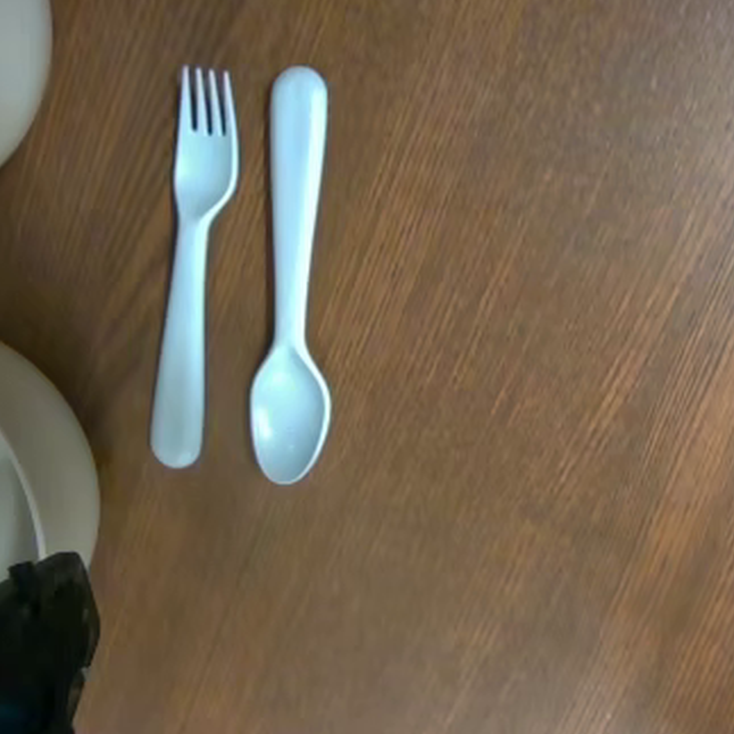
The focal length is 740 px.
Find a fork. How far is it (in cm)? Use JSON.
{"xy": [205, 176], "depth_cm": 28.9}
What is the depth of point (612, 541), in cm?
29.6
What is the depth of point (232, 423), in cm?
30.9
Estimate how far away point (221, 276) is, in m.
0.30
